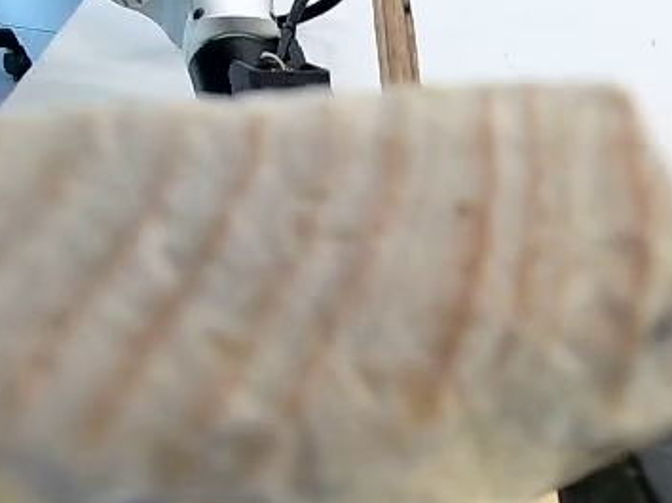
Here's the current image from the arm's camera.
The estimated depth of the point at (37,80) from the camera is 41.3 cm.
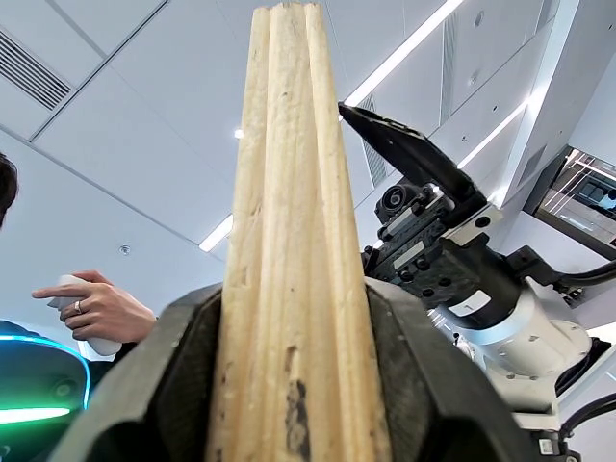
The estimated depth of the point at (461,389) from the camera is 5.6 cm.
